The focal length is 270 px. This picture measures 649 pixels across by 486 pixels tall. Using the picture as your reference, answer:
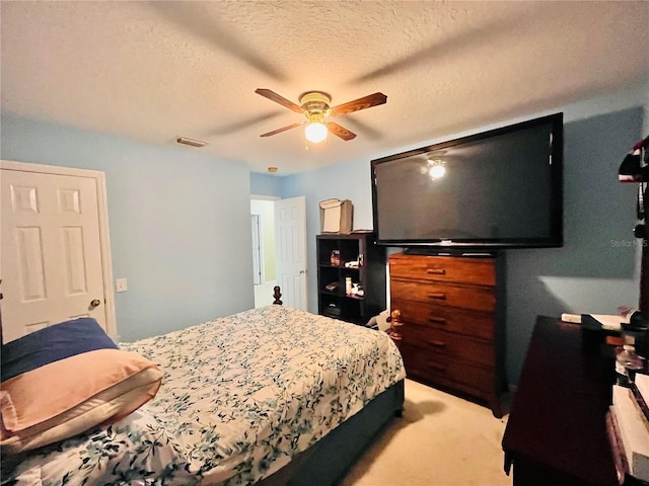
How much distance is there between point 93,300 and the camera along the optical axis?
235 centimetres

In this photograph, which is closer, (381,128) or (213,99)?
(213,99)

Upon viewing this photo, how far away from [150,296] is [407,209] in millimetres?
2743

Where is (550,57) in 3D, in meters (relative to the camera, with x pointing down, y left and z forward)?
(-1.02, -1.24, 1.47)

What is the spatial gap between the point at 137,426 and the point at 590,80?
295 centimetres

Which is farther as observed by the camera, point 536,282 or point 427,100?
point 536,282

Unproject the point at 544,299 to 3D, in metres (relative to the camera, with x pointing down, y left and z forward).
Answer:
(0.48, -1.85, 2.26)

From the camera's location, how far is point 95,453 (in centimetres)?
71

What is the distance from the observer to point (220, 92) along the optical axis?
69.5 inches

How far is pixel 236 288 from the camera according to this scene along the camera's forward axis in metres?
3.47

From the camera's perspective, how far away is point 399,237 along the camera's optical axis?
2760 millimetres

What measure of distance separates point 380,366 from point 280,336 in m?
0.75

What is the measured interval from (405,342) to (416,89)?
2163 millimetres

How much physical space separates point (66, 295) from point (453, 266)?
324 cm

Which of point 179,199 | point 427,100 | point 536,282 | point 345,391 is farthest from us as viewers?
point 179,199

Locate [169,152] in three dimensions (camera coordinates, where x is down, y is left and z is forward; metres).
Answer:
(-0.98, 1.66, 2.88)

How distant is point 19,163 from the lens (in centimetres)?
202

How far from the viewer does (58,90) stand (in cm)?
168

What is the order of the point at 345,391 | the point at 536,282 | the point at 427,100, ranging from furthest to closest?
the point at 536,282 > the point at 427,100 > the point at 345,391

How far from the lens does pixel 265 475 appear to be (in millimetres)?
1133

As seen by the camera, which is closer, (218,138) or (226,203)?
(218,138)

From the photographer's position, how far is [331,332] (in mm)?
2039

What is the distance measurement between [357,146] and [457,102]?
46.0 inches
